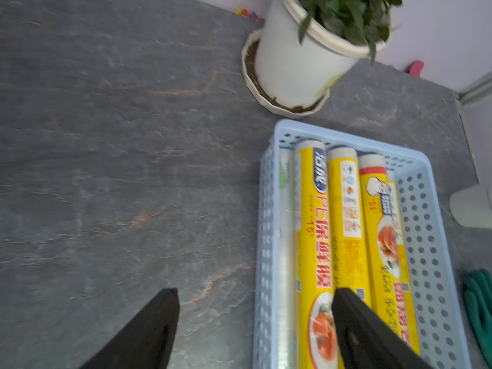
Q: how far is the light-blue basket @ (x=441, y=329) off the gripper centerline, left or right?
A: right 9.8 inches
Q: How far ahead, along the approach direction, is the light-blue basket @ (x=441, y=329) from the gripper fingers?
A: 3.8 inches
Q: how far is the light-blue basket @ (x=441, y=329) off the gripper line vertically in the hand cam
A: down 7.7 inches
